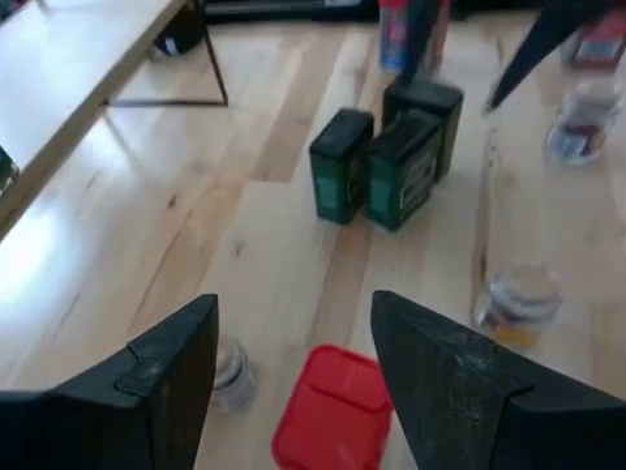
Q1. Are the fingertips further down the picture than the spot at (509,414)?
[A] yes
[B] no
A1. B

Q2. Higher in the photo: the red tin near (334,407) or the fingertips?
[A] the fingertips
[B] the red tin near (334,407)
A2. A

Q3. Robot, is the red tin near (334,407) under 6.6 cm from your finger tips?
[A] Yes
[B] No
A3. B

